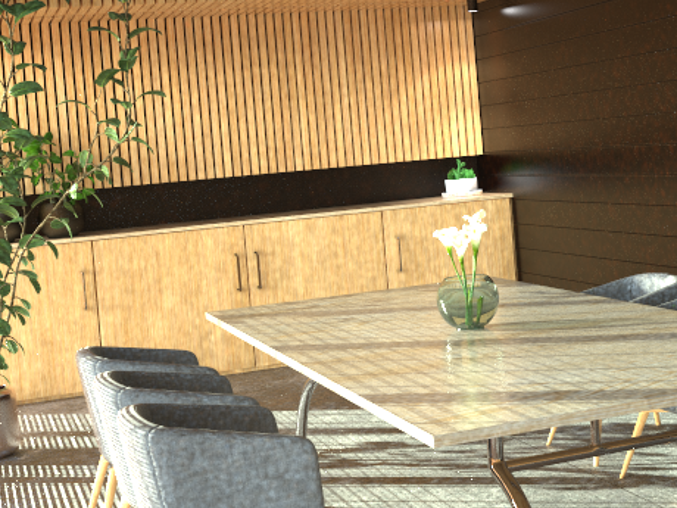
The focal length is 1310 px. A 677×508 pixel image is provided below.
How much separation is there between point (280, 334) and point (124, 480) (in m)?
1.25

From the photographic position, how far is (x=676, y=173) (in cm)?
894

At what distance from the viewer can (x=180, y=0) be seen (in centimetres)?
1035

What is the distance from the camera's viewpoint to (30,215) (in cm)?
1146

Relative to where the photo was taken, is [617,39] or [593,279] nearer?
[617,39]

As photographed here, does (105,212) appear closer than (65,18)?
No

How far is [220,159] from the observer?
38.2 ft

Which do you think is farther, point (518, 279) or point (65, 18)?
point (518, 279)

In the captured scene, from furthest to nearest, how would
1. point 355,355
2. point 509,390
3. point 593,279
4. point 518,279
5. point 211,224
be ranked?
point 518,279, point 211,224, point 593,279, point 355,355, point 509,390

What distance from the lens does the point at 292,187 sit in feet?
39.6

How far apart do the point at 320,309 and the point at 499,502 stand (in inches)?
60.6

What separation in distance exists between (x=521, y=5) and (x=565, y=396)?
725cm

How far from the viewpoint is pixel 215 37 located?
1158cm

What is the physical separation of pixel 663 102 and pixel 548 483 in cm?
336

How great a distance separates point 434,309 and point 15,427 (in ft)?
11.0

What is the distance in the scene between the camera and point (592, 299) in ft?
22.1

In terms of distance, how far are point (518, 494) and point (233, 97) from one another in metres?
7.49

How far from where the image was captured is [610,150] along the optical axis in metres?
9.85

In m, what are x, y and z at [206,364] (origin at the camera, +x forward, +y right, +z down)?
(11.12, -1.08, 0.91)

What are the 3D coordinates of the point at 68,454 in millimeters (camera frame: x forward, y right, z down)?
(8750, -1720, 1275)

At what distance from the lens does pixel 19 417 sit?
1021 centimetres

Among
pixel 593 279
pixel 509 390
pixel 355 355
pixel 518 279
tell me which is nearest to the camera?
pixel 509 390

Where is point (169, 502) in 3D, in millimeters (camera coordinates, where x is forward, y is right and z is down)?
(4623, -567, 844)
